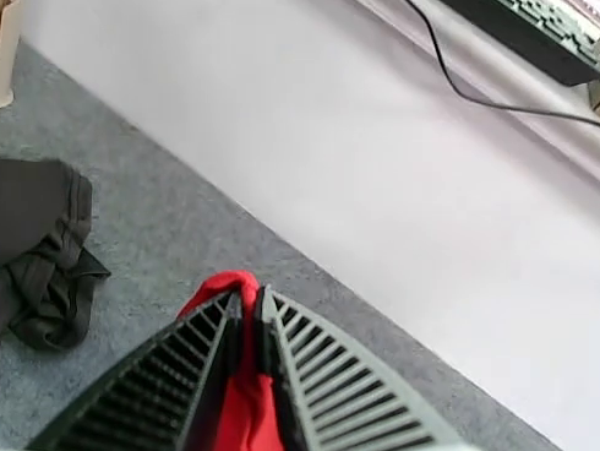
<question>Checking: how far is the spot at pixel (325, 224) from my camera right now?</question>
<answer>roughly 20.8in</answer>
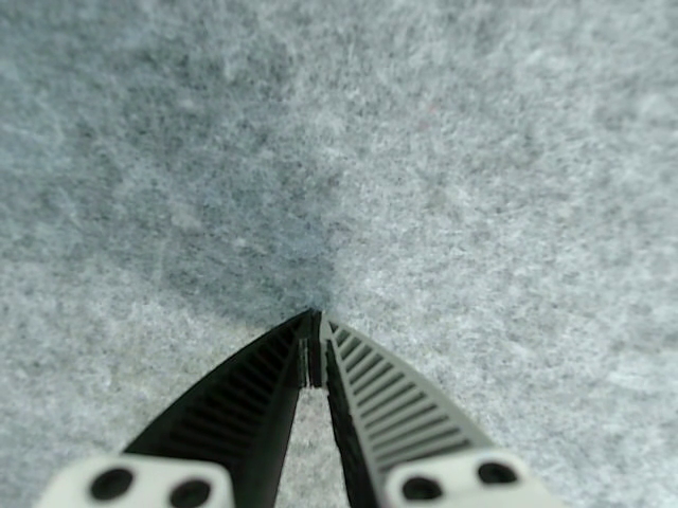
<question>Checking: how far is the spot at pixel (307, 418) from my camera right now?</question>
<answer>roughly 5.4in</answer>
